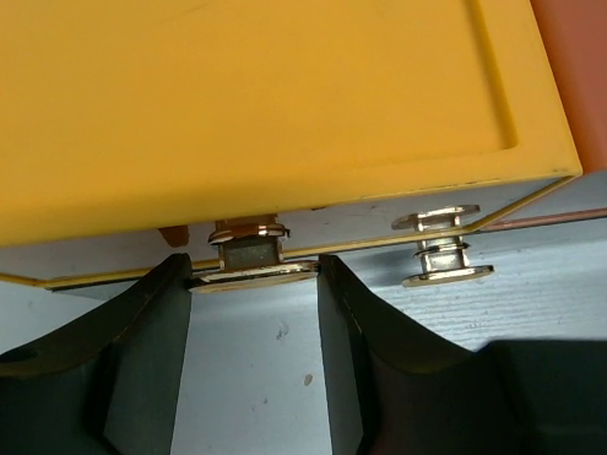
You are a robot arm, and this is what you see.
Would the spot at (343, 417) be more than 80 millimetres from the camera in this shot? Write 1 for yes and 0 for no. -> 1
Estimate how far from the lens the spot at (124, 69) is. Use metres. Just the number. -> 0.118
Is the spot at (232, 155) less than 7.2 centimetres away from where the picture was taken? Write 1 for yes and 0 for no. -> 0
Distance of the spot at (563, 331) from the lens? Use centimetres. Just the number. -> 26.1
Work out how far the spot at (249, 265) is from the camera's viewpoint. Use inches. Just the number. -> 5.0
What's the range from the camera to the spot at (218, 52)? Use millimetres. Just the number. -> 120
